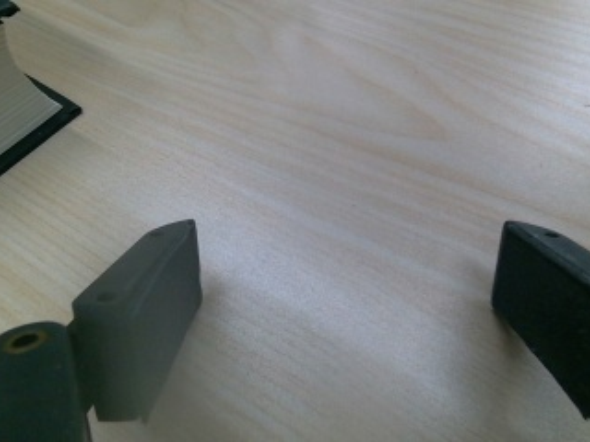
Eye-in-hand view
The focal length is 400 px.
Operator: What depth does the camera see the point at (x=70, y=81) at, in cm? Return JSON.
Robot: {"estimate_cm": 14.8}
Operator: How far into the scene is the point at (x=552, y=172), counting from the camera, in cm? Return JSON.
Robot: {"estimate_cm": 12.0}
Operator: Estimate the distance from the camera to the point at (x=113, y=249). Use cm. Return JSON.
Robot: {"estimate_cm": 11.4}
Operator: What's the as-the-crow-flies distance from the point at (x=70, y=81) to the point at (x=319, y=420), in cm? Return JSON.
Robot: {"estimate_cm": 14.1}
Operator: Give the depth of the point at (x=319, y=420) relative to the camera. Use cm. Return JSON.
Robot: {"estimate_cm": 9.0}
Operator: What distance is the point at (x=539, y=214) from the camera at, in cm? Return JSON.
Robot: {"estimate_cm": 11.4}
